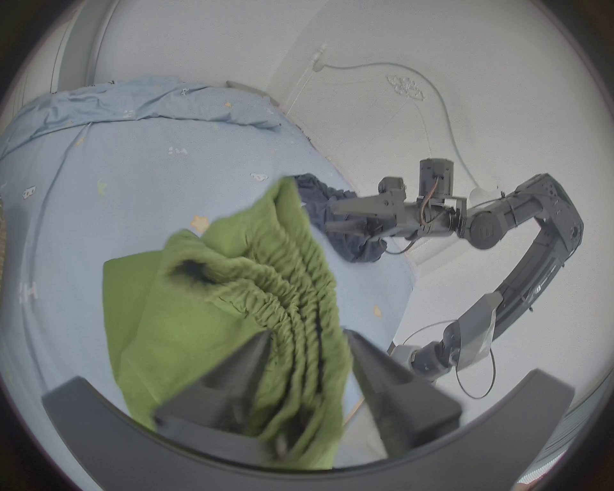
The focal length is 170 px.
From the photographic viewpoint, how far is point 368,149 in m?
0.724

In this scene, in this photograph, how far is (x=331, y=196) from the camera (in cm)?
47.7

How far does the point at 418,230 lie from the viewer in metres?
0.221

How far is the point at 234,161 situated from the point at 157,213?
26.7 cm

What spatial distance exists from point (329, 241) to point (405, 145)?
60.2 centimetres

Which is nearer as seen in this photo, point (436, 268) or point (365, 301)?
point (365, 301)

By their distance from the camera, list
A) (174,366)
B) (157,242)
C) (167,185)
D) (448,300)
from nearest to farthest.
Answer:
(174,366) → (157,242) → (167,185) → (448,300)

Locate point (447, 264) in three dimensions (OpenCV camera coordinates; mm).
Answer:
(615, 80, 587)

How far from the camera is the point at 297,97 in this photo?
0.920 metres

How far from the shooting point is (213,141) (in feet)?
1.348

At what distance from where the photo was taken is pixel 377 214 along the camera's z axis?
0.190 meters

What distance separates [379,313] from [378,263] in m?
0.181

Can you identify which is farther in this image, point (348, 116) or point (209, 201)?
point (348, 116)

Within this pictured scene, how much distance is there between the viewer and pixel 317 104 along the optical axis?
0.841 m

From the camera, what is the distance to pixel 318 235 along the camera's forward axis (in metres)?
0.427

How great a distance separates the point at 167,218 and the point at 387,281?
587mm

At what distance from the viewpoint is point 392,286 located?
1.627ft

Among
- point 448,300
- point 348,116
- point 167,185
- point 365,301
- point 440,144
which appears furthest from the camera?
point 348,116

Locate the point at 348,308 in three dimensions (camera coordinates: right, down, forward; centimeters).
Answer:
(9.3, 13.9, 34.7)

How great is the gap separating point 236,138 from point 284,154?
19.2 centimetres

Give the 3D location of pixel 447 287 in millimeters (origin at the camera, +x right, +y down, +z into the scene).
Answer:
(631, 187, 593)

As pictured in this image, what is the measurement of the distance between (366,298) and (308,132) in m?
1.028

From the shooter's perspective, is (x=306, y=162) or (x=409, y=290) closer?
(x=409, y=290)
